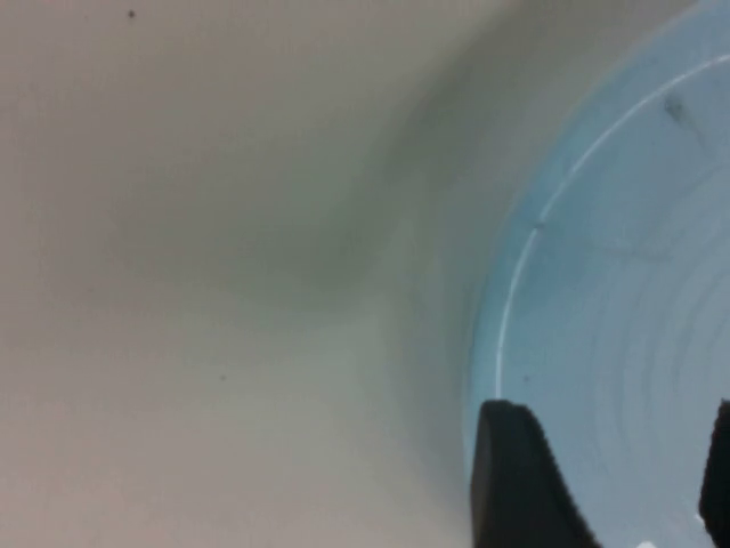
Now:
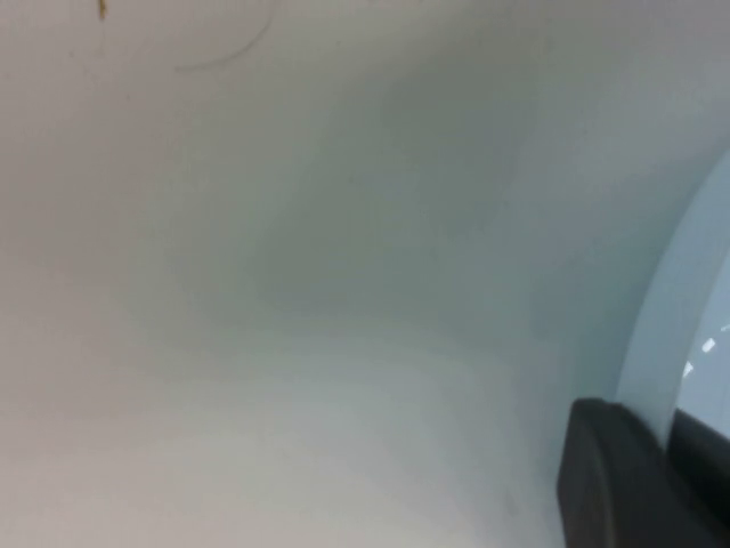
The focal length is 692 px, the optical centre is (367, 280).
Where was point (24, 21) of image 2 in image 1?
out of view
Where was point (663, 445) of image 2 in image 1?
on the gripper
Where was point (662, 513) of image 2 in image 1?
on the gripper
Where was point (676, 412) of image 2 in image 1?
on the gripper
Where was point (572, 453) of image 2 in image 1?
on the gripper
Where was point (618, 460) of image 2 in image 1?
on the gripper
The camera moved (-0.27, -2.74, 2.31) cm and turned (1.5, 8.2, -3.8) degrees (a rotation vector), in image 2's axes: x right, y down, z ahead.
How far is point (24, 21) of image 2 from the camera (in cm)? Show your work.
Same point in image 1: out of view, so can't triangulate
Estimated depth ≈ 12.3 cm
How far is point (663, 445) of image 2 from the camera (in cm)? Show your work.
Same point in image 1: it moves with the camera, so can't triangulate
Estimated depth ≈ 10.2 cm
